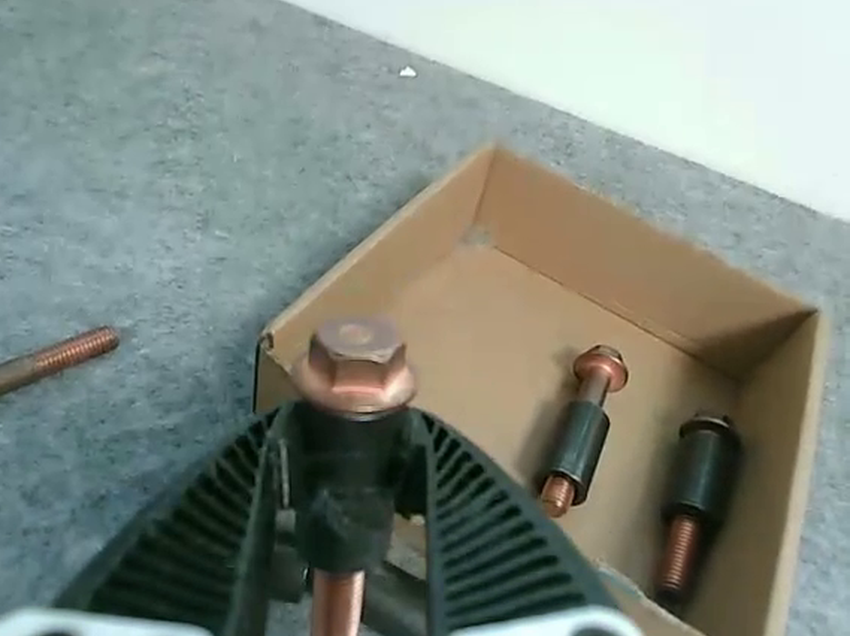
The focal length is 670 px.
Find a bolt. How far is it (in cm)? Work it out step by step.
Position in the image: (353, 373)
Endpoints: (354, 318), (354, 415)
Size in the image = 415 - 318 = 97 px
Actual size ~ 1.7 cm
Depth = focal length * actual size / size in the image = 670 * 1.7 / 97 = 11.7 cm
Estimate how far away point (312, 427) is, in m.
0.112
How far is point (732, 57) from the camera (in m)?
0.405
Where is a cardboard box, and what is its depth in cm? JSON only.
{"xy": [507, 270], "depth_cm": 32.0}
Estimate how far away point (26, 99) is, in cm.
34.5
